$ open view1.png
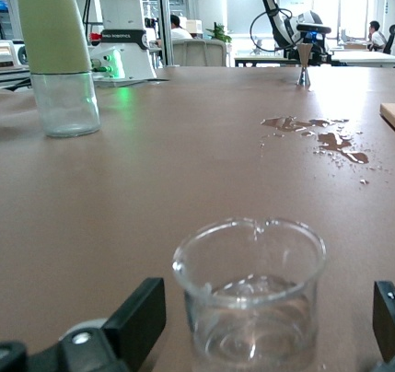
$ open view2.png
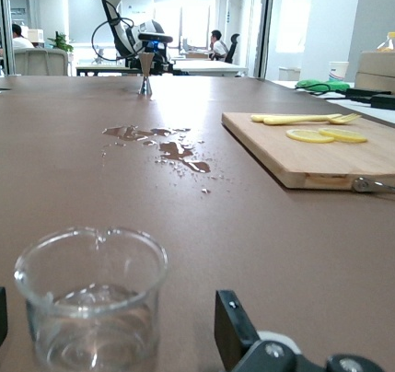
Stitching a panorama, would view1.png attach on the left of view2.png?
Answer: Yes
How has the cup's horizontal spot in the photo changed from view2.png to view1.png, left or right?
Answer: Right
